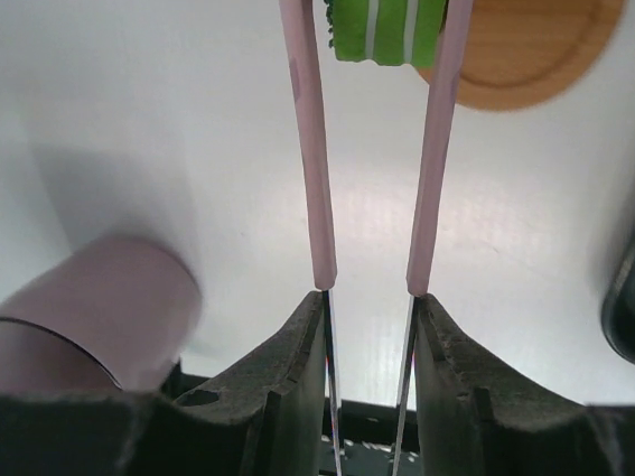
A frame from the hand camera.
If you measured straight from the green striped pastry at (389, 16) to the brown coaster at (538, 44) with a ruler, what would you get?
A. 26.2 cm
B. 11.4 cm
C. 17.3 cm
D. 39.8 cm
B. 11.4 cm
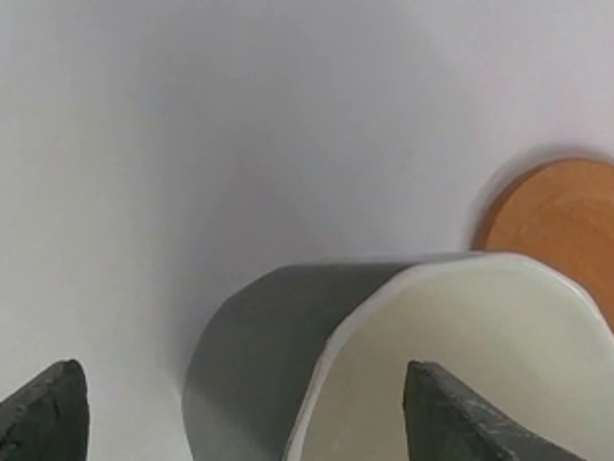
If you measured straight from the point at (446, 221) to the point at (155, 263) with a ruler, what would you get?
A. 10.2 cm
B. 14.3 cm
A. 10.2 cm
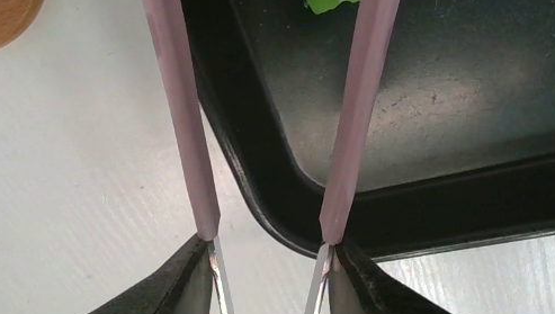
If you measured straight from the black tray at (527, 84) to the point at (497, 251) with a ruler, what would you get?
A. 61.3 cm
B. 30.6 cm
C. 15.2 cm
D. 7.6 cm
D. 7.6 cm
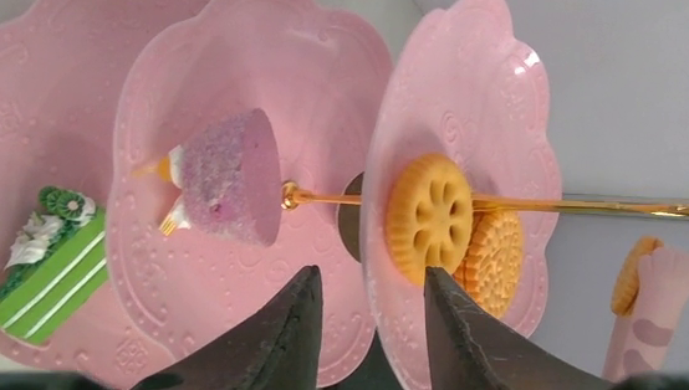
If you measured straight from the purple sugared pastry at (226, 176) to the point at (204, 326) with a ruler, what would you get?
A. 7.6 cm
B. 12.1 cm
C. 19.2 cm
A. 7.6 cm
